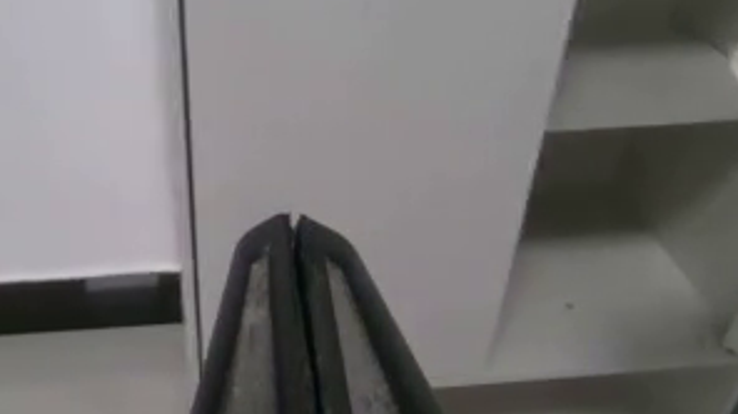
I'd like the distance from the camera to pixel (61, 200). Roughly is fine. 0.71 metres
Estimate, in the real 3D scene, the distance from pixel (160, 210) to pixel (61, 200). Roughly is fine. 0.09 metres
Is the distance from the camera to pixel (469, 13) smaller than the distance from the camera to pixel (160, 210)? yes
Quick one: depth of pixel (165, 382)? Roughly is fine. 0.73 metres
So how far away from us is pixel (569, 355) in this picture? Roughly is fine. 0.67 metres
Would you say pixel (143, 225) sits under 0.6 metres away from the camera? no
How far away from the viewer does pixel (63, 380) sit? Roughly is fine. 0.72 metres
